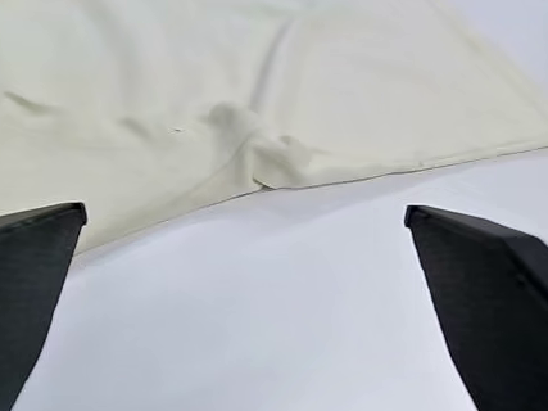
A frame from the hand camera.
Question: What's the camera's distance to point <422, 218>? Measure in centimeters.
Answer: Somewhere near 10.0 cm.

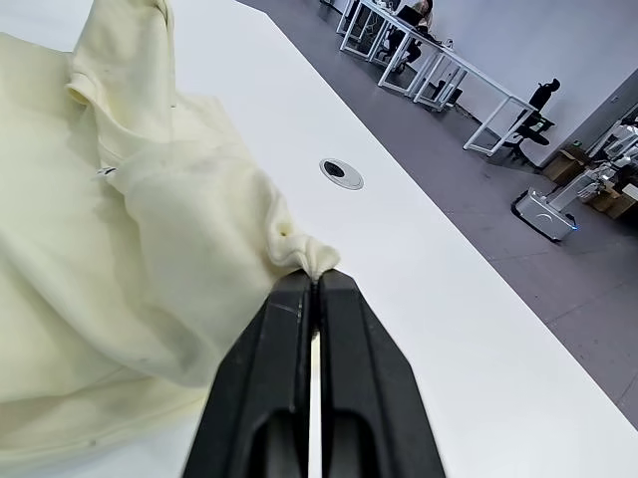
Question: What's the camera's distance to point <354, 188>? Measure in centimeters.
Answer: Somewhere near 36.0 cm.

